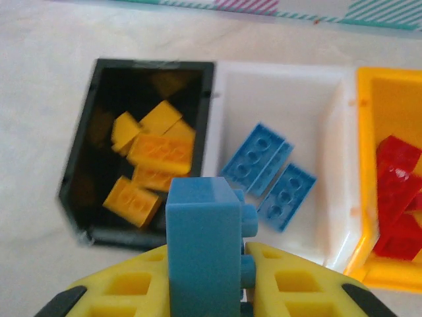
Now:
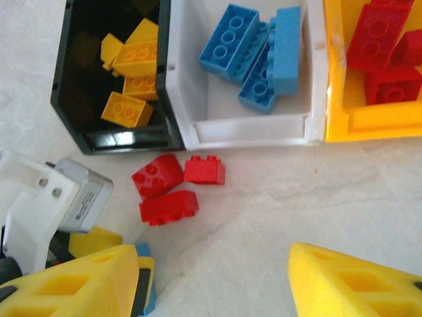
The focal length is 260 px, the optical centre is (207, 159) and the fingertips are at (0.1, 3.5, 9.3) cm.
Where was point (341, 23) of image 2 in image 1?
[375, 195]
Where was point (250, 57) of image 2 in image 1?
[270, 175]
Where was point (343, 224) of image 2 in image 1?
out of view
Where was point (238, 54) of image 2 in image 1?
[262, 175]
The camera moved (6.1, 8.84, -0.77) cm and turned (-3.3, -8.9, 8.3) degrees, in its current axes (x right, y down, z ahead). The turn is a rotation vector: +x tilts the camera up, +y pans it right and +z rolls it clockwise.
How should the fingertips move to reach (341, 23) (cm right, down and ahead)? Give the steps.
Same point in image 1: (375, 195)
Lens distortion: small
With the camera's turn undone = (375, 195) rotated by (3.3, 8.9, -8.3) degrees = (441, 153)
Disparity in y = 153 - 23 = 130 px
Pixels from centre = 153 - 159 = -6 px
Depth = (focal length * move down - pixels from centre * move ahead) / disparity = (260 * 8.84 - (-6) * (-0.77)) / 130 = (2298.4 - 4.62) / 130 = 2293.78 / 130 = 17.6 cm
Right of the camera ~ 9.1 cm
Down from the camera ~ -9.3 cm
Offset = (right, down, depth) - fingertips = (9.1, -9.3, 17.6) - (0.1, 3.5, 9.3) = (9.0, -12.8, 8.3) cm
Would closing now pinch that exact spot? no
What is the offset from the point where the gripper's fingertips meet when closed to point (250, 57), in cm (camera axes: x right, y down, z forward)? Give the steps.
Same point in image 1: (270, 175)
Lens distortion: small
With the camera's turn undone = (270, 175) rotated by (3.3, 8.9, -8.3) degrees = (315, 148)
Disparity in y = 148 - 57 = 91 px
Pixels from centre = 148 - 159 = -11 px
Depth = (focal length * move down - pixels from centre * move ahead) / disparity = (260 * 8.84 - (-11) * (-0.77)) / 91 = (2298.4 - 8.47) / 91 = 2289.93 / 91 = 25.2 cm
Right of the camera = (x - centre x) * depth / focal length = (250 - 207) * 25.2 / 260 = 4.2 cm
Down from the camera = (y - centre y) * depth / focal length = (57 - 159) * 25.2 / 260 = -9.9 cm
Offset = (right, down, depth) - fingertips = (4.2, -9.9, 25.2) - (0.1, 3.5, 9.3) = (4.1, -13.4, 15.9) cm
Would closing now pinch that exact spot? no
